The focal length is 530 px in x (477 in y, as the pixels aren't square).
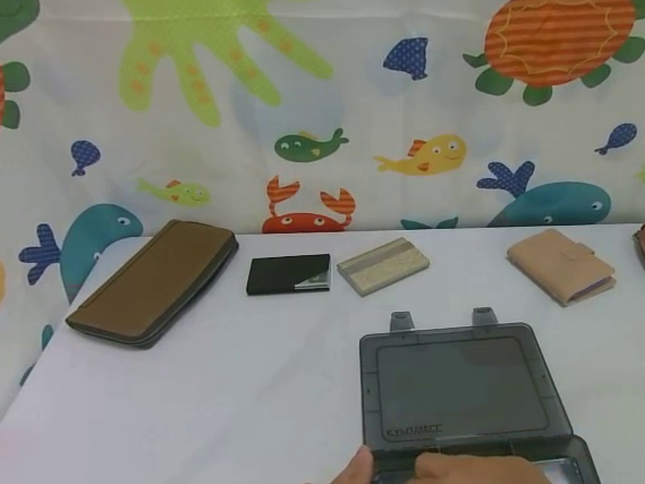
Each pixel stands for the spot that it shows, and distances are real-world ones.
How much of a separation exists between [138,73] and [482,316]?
1.483 feet

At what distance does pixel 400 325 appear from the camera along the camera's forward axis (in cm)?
56.1

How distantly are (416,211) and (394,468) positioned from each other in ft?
1.26

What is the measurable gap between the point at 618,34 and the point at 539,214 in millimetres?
254

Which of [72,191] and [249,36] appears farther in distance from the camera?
[72,191]

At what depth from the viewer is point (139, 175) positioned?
0.69m

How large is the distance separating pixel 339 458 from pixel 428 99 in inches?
16.39

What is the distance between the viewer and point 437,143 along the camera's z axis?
62.0cm

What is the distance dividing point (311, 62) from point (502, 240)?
1.029 feet

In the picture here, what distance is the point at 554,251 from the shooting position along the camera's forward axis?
1.966 ft

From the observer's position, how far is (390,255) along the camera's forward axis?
0.64 m

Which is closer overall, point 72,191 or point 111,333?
point 111,333

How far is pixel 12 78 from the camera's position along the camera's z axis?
1.892ft

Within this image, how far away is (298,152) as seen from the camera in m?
0.65

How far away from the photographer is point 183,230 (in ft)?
2.30

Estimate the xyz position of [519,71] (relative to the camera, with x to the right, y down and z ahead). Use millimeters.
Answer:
(206, -197, 553)

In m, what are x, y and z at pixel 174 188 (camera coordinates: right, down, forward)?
(-0.181, -0.073, 0.700)

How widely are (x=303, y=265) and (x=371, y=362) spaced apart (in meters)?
0.17

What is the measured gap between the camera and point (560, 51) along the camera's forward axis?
53.4cm

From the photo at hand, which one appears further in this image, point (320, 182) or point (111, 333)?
point (320, 182)

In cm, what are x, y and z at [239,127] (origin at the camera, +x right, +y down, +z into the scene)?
(-9.0, -14.1, 62.5)
